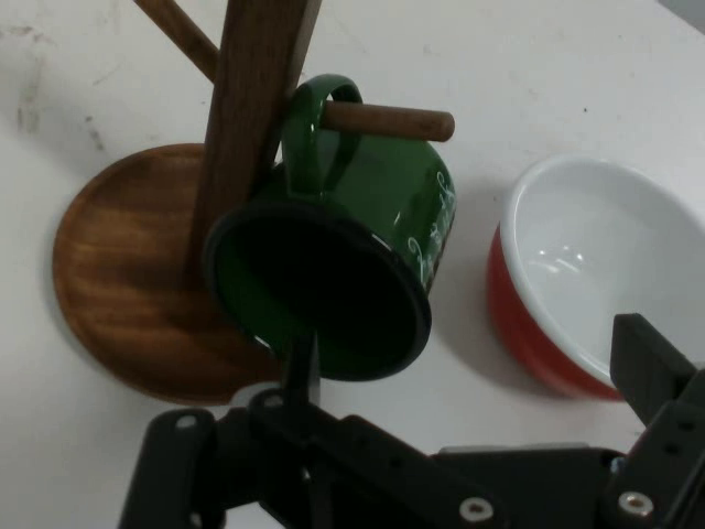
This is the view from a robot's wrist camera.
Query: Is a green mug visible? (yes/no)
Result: yes
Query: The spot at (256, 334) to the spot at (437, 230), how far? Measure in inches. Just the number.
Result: 3.8
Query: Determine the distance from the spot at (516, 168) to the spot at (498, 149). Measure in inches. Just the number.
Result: 0.7
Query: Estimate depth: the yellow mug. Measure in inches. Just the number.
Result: yellow mug not found
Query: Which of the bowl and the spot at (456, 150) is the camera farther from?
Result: spot at (456, 150)
